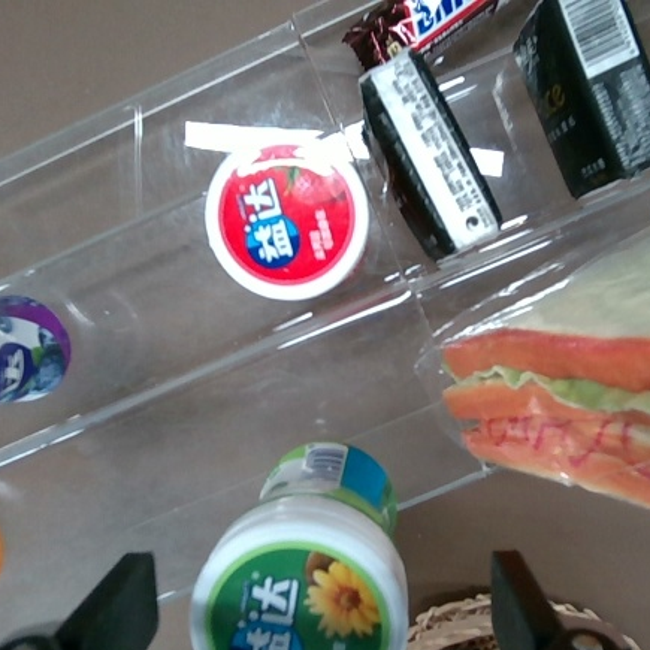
Prompt: What is the full left/right, up/down, forward/back move of the jaws toward the green gum? I need it in millimeters.
Response: 7 mm to the left, 7 mm down, 15 mm back

